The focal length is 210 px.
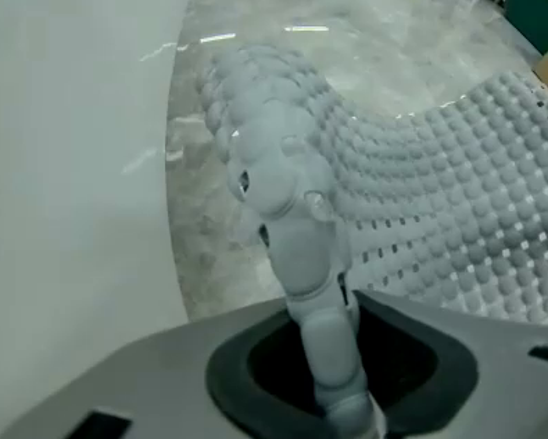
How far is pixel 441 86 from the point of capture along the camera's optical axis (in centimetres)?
43.5

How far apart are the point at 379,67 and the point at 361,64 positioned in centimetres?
5.8

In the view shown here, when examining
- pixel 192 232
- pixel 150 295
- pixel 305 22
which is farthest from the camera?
pixel 305 22

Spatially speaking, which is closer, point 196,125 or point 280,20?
point 196,125

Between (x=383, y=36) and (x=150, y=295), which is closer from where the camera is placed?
(x=150, y=295)

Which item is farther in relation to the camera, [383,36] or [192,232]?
[383,36]

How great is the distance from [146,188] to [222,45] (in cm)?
46.5

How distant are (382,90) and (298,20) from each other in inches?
16.45

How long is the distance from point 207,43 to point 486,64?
114.3 cm

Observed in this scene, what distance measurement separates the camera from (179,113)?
465 millimetres

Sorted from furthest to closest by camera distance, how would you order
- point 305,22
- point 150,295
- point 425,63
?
point 305,22 → point 425,63 → point 150,295

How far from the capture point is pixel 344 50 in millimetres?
486

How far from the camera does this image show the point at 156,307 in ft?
1.099

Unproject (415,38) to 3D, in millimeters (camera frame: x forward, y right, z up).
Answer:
(499, 497, 698)

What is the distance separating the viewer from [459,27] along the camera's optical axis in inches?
21.16

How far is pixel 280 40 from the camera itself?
510mm

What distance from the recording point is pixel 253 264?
374mm

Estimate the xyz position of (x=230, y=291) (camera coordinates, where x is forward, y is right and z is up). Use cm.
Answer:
(36.8, -7.6, -12.2)

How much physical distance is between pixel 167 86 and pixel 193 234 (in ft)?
1.285

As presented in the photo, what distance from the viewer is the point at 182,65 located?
50.7 centimetres

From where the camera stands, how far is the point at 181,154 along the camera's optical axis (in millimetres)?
438

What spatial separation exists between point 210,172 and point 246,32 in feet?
1.633

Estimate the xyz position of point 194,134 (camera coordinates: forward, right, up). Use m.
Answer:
(0.447, -0.180, 0.181)
